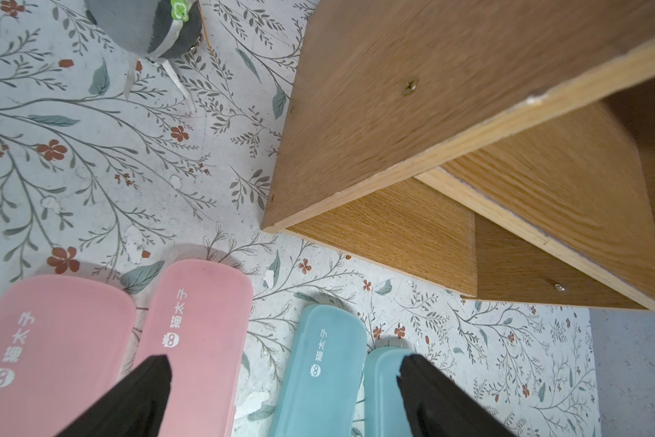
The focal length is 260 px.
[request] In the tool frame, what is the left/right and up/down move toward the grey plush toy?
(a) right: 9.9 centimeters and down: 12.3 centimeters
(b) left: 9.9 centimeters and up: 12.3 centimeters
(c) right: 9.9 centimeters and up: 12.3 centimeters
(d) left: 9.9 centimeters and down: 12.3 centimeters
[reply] b
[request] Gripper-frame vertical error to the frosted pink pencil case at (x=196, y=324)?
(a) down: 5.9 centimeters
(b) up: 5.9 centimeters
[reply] a
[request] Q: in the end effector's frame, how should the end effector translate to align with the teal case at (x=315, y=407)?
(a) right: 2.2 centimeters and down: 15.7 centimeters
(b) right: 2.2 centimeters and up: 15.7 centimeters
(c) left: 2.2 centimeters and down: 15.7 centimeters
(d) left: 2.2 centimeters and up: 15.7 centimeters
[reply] a
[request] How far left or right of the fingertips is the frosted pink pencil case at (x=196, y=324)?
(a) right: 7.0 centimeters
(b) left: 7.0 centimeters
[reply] b
